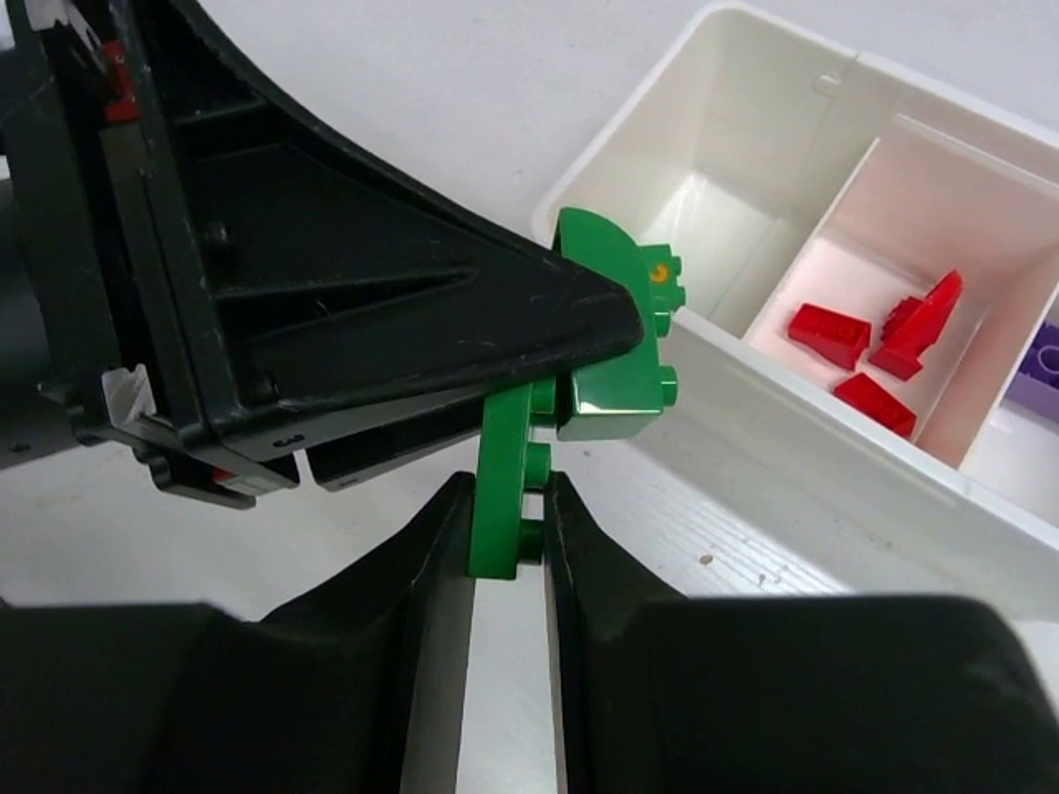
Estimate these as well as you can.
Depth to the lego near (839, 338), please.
29.2 cm
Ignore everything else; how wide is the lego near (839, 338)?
2.1 cm
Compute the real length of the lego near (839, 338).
3.4 cm
